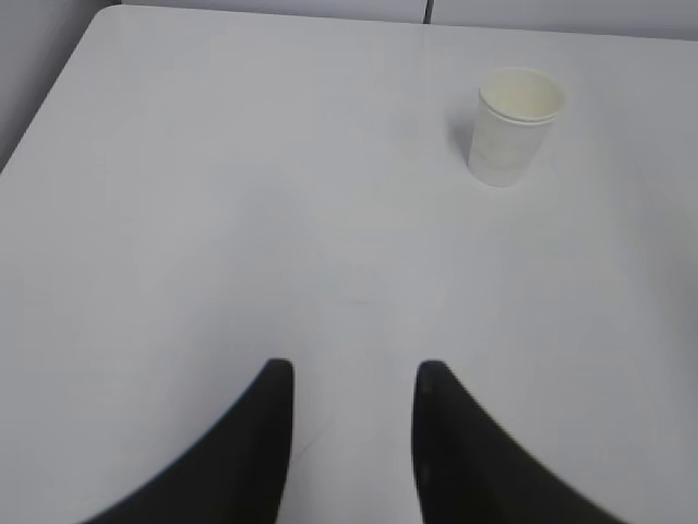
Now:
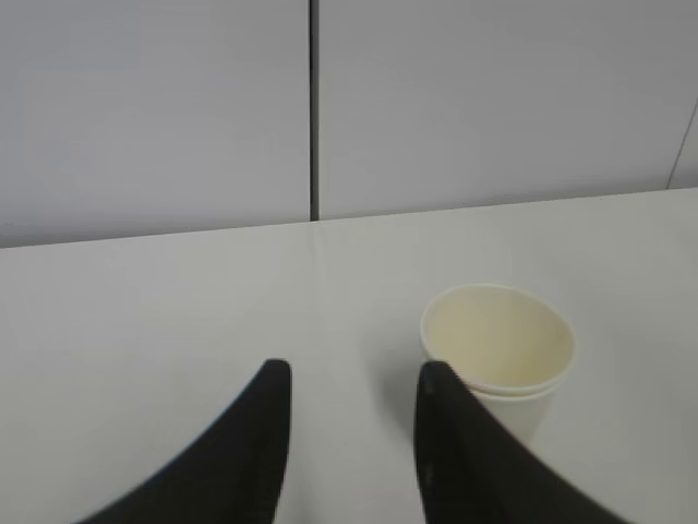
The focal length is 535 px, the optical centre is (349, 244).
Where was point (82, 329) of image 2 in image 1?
[277, 65]
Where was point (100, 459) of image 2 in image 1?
[296, 132]
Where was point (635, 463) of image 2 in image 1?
[593, 187]
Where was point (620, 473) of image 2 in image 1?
[582, 189]
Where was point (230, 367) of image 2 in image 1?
[365, 102]
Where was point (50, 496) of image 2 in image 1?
[273, 143]
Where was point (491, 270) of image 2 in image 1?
[553, 72]
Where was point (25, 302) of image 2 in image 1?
[240, 44]
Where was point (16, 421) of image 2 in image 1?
[249, 107]
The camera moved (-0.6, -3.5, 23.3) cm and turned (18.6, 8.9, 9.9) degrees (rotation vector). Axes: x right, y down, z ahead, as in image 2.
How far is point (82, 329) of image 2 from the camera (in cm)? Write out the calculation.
In image 1: (277, 65)
Lens distortion: small
Corrected for the turn = (277, 65) rotated by (-18.6, -8.9, -9.9) degrees = (180, 263)
Shift in x = 180 - 82 = 98 px
Pixels from centre = 180 - 349 = -169 px
Depth = (focal length * move right - pixels from centre * move ahead) / shift = (535 * (-0.6) - (-169) * 23.3) / 98 = (-321 - (-3937.7)) / 98 = 3616.7 / 98 = 36.9 cm
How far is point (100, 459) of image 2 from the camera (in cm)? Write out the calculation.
In image 1: (296, 132)
Lens distortion: small
Corrected for the turn = (296, 132) rotated by (-18.6, -8.9, -9.9) degrees = (207, 325)
Shift in y = 325 - 459 = -134 px
Pixels from centre = 325 - 244 = 81 px
Depth = (focal length * move down - pixels from centre * move ahead) / shift = (535 * (-3.5) - 81 * 23.3) / (-134) = (-1872.5 - 1887.3) / (-134) = -3759.8 / (-134) = 28.1 cm
